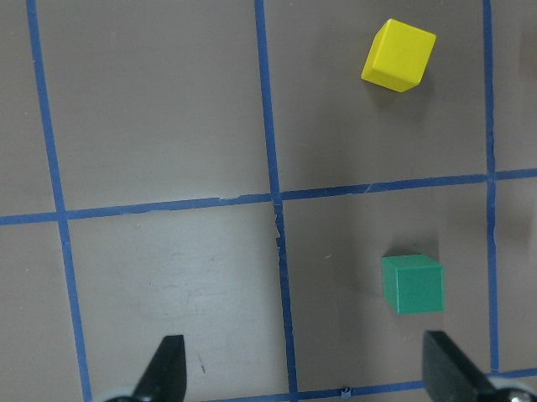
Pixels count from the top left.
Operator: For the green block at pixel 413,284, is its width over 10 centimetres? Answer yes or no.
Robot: no
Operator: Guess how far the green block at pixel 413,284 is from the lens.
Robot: 395 millimetres
